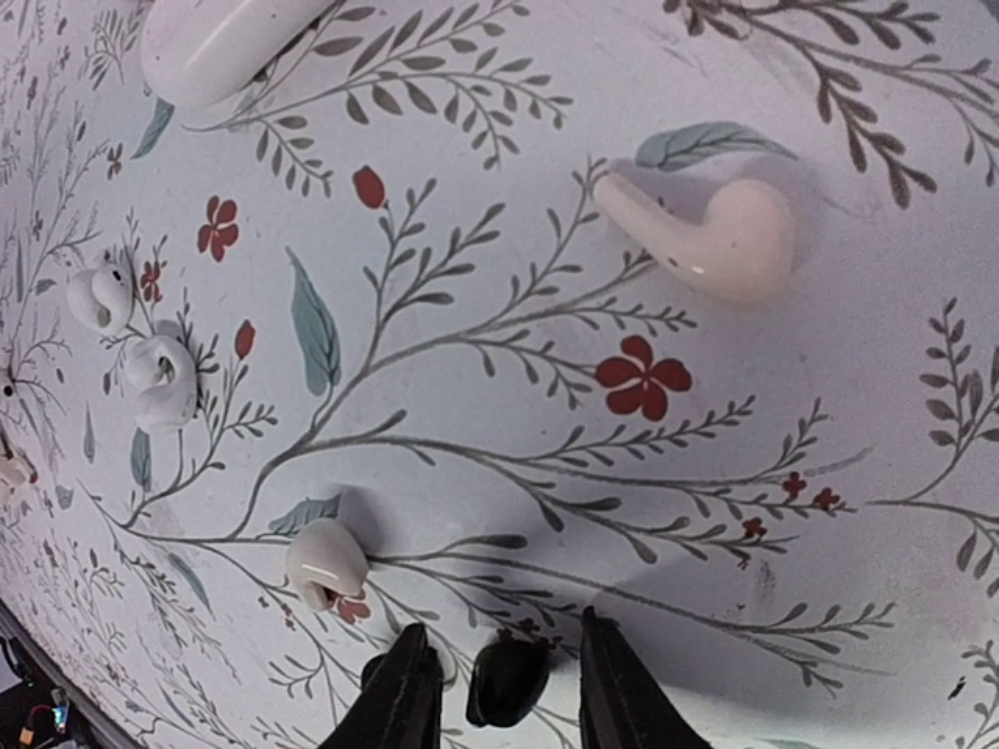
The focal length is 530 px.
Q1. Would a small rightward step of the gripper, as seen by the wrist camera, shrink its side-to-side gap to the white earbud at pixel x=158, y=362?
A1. no

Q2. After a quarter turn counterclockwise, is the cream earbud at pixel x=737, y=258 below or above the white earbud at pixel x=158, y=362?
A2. above

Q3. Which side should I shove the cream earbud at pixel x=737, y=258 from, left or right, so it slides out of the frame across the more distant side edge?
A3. right

